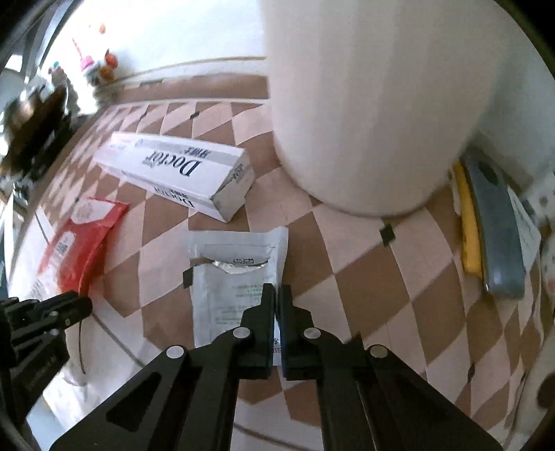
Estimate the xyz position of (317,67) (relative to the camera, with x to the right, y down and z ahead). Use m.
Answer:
(0.017, -0.069, 0.068)

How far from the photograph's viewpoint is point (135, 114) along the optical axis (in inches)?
9.70

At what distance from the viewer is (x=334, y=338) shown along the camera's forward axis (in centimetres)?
7.4

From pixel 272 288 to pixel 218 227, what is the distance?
0.060 m

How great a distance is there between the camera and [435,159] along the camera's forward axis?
8.8 cm

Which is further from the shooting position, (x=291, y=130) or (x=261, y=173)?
(x=261, y=173)

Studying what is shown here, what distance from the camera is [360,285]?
0.397 feet

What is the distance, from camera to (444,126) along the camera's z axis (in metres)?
0.067

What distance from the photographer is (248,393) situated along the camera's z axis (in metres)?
0.099

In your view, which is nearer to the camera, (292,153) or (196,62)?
(292,153)

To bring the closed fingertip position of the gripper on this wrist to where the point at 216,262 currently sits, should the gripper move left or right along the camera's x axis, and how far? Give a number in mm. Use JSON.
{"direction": "left", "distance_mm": 39}

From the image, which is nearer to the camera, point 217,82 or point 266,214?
point 266,214

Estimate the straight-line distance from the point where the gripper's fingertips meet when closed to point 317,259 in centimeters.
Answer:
3.3

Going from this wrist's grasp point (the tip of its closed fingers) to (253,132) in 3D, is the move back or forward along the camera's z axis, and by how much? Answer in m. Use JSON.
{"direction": "forward", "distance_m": 0.057}

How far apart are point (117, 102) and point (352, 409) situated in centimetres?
54.8

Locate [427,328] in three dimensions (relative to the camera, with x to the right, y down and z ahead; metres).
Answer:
(0.099, 0.061, 0.104)

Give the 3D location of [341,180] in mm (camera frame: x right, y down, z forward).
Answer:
(38, -31, 118)

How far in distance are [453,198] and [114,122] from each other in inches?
18.95

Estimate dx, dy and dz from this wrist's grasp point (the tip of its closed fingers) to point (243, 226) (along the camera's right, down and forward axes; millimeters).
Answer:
(-23, -42, 15)

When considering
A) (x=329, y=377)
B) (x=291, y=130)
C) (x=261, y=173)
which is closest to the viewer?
(x=329, y=377)

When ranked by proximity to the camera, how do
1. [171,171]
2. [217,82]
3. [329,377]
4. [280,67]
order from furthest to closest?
[217,82]
[171,171]
[280,67]
[329,377]

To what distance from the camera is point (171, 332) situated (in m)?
0.120

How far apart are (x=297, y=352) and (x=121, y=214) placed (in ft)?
0.639

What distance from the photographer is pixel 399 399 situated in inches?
1.65

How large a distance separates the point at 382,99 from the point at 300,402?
158mm

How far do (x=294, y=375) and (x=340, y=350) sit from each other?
0.062ft

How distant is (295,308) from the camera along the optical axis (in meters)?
0.098
